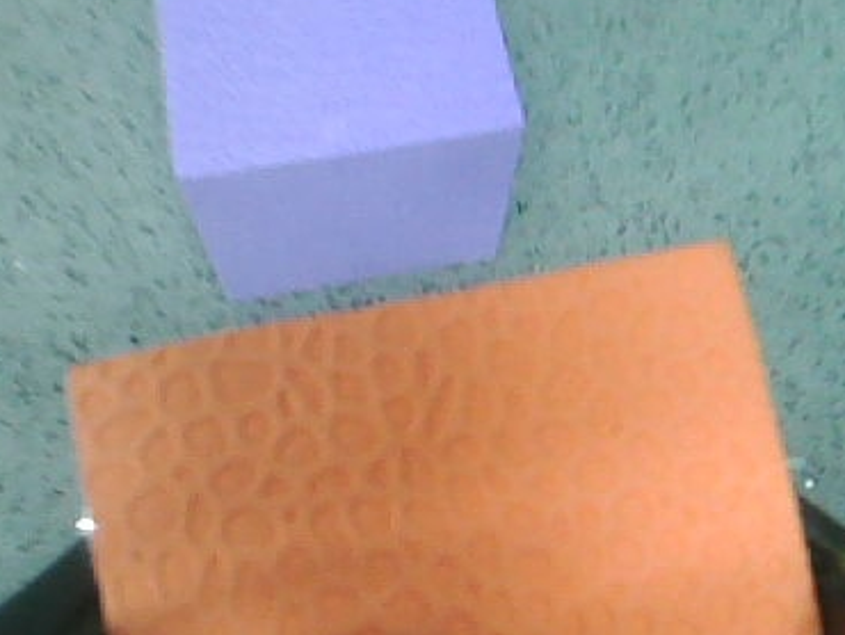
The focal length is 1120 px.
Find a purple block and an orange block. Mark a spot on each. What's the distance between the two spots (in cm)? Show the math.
Purple block: pixel (345, 103), depth: about 18.9 cm
Orange block: pixel (455, 588), depth: about 9.3 cm
Gap in the image plane: about 6.1 cm
Depth gap = 18.9 - 9.3 = 9.6 cm
Distance = sqrt(gap in the image plane^2 + depth gap^2) = sqrt(6.1^2 + 9.6^2) = 11.4 cm
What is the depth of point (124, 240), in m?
0.242
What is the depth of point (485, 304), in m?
0.100
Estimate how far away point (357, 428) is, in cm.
9.6
